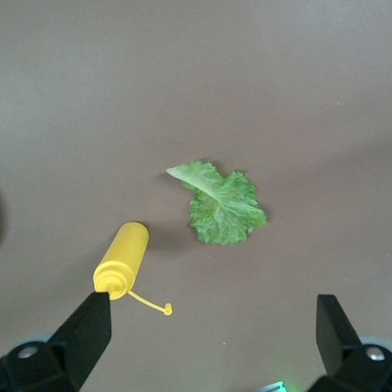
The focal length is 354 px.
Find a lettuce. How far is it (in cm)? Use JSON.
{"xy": [221, 204], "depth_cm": 53.3}
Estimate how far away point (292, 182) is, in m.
0.56
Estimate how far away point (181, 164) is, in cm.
53.2
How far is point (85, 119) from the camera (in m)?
0.50
